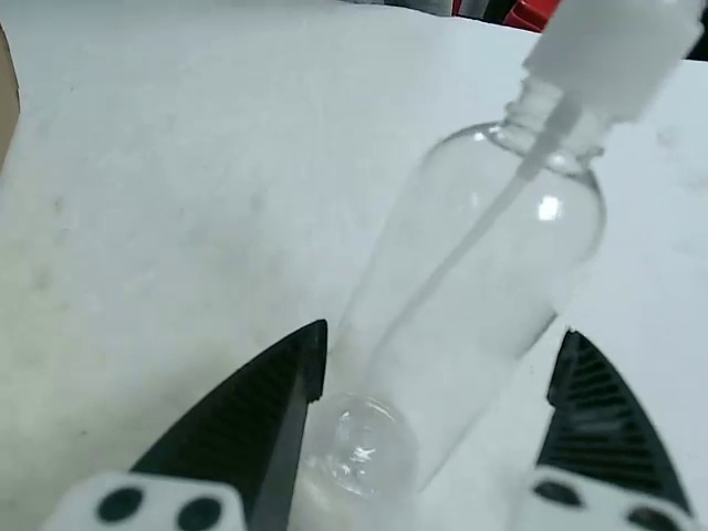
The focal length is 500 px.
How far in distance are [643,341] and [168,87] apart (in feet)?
0.810

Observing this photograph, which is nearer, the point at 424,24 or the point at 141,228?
the point at 141,228

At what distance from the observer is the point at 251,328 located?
17.0cm

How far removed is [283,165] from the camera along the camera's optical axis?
229 millimetres

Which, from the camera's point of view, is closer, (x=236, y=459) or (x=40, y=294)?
(x=236, y=459)

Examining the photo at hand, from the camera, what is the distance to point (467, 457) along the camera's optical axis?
16.0 cm

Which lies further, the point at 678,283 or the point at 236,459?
the point at 678,283

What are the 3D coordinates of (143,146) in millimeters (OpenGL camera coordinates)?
(-94, 51, -214)

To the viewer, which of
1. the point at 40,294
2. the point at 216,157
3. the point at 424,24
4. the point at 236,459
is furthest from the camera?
the point at 424,24

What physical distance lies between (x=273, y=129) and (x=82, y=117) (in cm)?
8.2

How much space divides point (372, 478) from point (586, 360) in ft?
0.226

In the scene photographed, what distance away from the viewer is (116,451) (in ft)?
0.443

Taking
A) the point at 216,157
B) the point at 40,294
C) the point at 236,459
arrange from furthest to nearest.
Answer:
the point at 216,157, the point at 40,294, the point at 236,459

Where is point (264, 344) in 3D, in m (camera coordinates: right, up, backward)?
(-0.033, -0.026, -0.167)

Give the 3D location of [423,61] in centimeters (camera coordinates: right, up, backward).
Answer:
(4.0, 13.5, -33.0)

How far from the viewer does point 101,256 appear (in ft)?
0.570

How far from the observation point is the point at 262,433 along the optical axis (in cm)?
9.4

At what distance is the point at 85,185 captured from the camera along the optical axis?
192 mm

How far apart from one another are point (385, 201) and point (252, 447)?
6.15 inches

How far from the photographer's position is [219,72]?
264mm

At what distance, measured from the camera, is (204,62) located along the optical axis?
266mm

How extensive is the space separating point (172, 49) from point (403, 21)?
0.173m

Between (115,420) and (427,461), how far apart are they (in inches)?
3.62
